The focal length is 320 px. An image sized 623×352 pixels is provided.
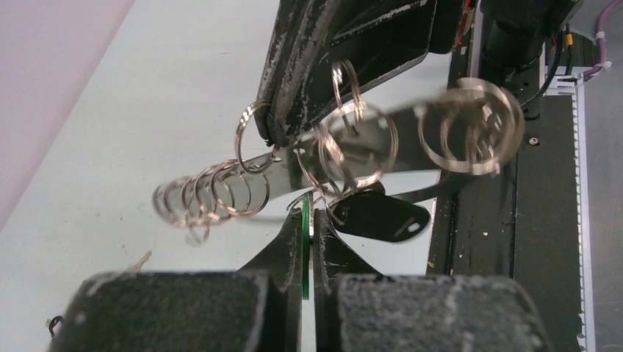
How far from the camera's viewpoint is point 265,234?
422 millimetres

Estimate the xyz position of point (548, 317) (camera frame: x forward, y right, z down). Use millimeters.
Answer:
(306, 230, 138)

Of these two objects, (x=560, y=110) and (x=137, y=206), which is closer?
(x=560, y=110)

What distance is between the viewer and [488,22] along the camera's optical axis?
0.439m

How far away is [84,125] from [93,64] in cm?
15.7

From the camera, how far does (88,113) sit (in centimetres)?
61.3

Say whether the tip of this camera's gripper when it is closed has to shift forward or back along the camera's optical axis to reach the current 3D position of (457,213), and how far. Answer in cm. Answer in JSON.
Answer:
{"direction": "forward", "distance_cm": 22.1}

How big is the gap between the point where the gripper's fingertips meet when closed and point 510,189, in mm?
313

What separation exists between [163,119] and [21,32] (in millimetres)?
288

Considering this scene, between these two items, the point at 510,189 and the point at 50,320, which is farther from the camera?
the point at 50,320

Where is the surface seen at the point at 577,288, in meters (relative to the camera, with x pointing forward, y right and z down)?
(0.310, 0.261, 0.111)

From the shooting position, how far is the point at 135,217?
1.599ft

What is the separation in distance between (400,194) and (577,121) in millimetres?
223

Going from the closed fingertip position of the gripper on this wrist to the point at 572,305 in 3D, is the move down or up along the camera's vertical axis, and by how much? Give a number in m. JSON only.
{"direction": "down", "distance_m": 0.107}

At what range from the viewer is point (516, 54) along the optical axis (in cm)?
38.9

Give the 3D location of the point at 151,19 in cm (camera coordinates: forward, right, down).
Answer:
(68.2, -35.3, -34.2)

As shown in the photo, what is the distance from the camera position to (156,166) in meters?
0.516

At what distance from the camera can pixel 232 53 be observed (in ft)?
1.889

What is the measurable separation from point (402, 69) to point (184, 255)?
409 millimetres

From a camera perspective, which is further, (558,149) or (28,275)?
(28,275)

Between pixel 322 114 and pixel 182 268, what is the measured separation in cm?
39.7

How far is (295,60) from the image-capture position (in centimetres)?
9.5

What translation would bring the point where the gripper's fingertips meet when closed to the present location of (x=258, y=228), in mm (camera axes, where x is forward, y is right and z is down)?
(279, -74, 51)

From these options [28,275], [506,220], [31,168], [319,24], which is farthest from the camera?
[31,168]

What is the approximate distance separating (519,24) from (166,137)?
1.709 feet

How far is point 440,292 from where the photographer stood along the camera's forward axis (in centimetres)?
3.3

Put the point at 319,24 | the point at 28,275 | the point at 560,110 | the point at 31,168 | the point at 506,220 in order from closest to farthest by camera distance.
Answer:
the point at 319,24, the point at 506,220, the point at 560,110, the point at 28,275, the point at 31,168
